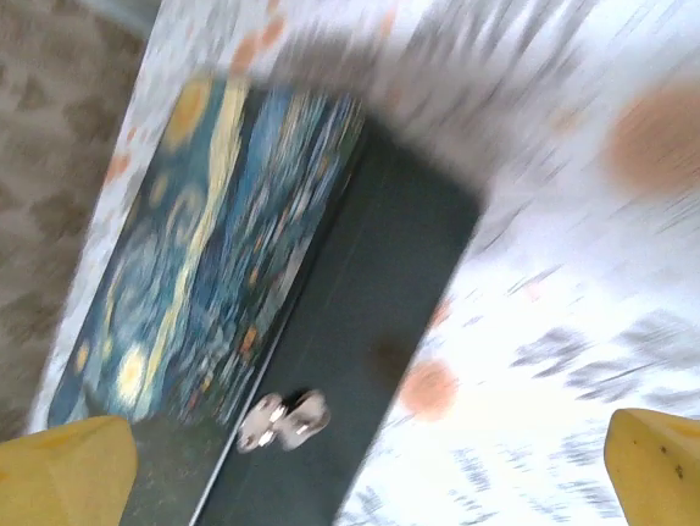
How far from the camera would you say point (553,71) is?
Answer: Point (553,71) sits about 21.4 centimeters away.
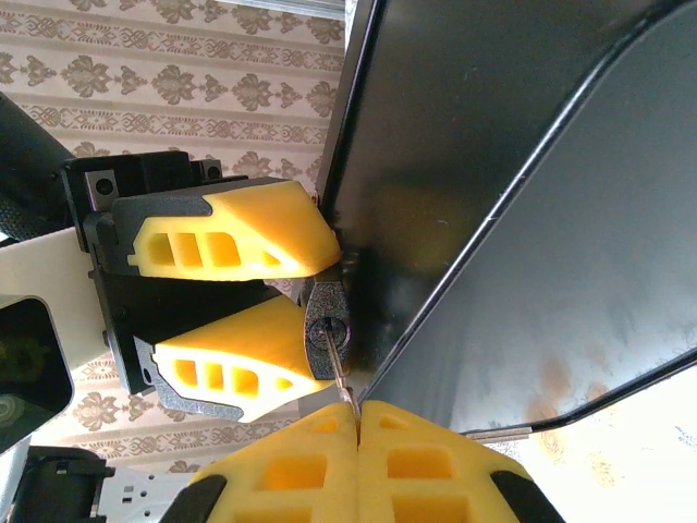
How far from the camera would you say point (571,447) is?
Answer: Point (571,447) sits about 27.5 centimeters away.
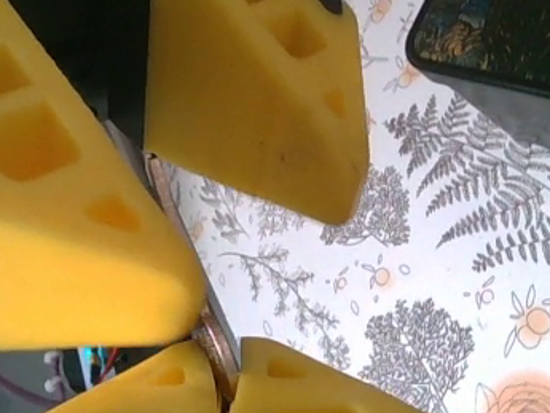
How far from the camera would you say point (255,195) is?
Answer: Point (255,195) sits about 12.3 centimeters away.
